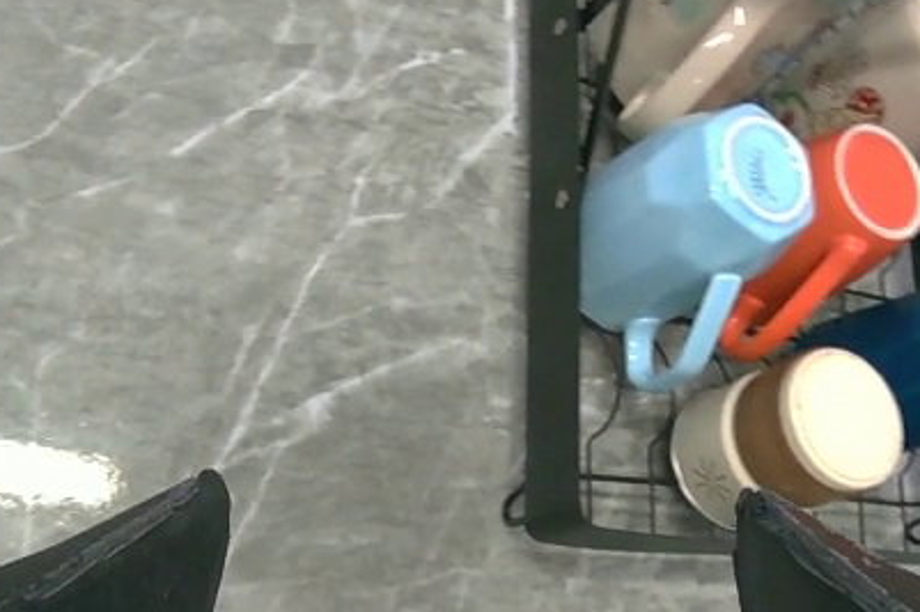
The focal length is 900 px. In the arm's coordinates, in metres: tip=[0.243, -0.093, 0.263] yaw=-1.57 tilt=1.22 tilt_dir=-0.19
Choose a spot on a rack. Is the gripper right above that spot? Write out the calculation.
Rack: at (554, 186)
Going straight down, the gripper lands at: (215, 597)
Offset right in the picture ~ 0.124 m
Offset up in the picture ~ 0.194 m
Picture right, in the arm's axes = (cos(yaw), sin(yaw)) = (cos(-1.57), sin(-1.57)) = (0.001, -1.000)
Picture up, in the arm's axes = (-sin(yaw), cos(yaw)) = (1.000, 0.001)
Move = offset right * picture right + offset up * picture up = 0.124 * (0.001, -1.000) + 0.194 * (1.000, 0.001) = (0.194, -0.124) m
Target = tip + move = (0.243, -0.093) + (0.194, -0.124) = (0.437, -0.217) m
Length of the move = sqrt(0.194**2 + (-0.124)**2) = 0.230 m
Lined up (within 0.02 m)? 0.230 >= 0.02, so no
